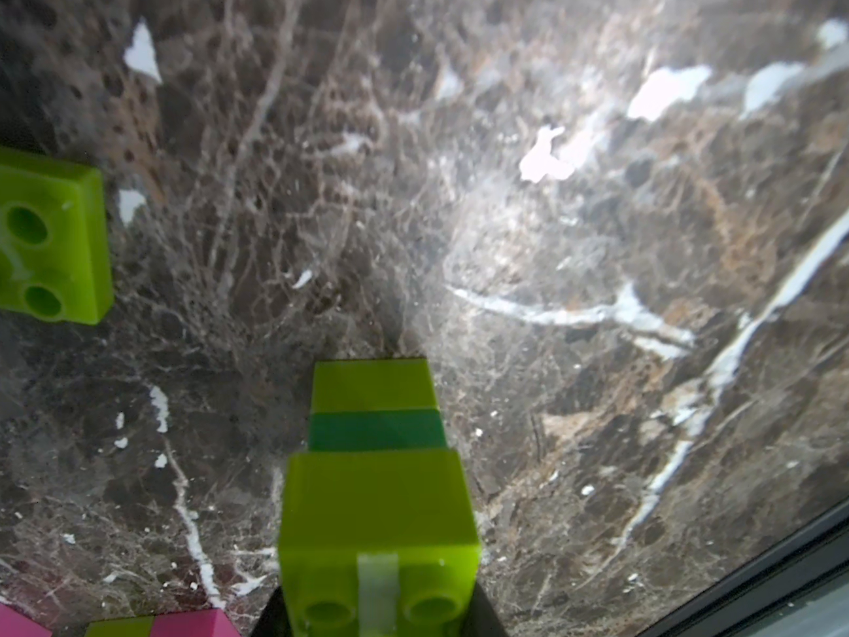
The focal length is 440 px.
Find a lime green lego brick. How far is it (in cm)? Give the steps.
Location: (353, 385)
Edge pixels: (312, 387), (432, 384)
Size in the image = sqrt((432 - 312)^2 + (387 - 384)^2) = 120 px
Actual size: about 3.1 cm
Distance = focal length * actual size / size in the image = 440 * 3.1 / 120 = 11.4 cm
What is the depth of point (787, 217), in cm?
10.3
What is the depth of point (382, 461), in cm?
8.0
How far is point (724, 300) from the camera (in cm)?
11.5
